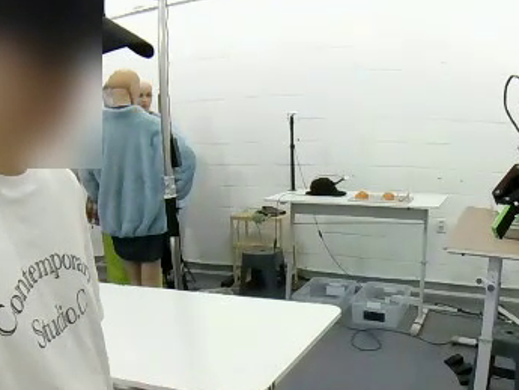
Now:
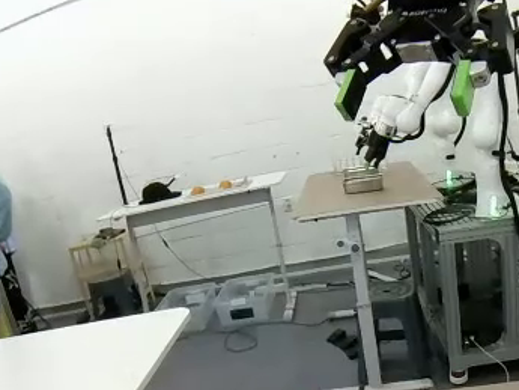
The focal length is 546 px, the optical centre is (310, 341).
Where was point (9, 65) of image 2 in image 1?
[207, 33]
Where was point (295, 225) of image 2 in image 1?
[443, 252]
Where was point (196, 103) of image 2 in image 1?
[376, 111]
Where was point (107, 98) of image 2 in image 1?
[295, 86]
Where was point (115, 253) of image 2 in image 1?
[272, 232]
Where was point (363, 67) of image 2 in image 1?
[516, 203]
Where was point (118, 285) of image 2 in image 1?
[268, 261]
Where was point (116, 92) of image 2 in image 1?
[304, 83]
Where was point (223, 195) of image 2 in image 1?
[384, 205]
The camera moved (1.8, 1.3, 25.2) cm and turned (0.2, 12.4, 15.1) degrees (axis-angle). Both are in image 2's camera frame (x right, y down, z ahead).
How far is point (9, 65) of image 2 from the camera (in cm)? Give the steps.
Same point in image 1: (207, 33)
Lens distortion: too large to triangulate
Depth ~ 350.7 cm
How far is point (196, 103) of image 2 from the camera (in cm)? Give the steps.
Same point in image 1: (376, 111)
Lens distortion: too large to triangulate
Depth ~ 364.3 cm
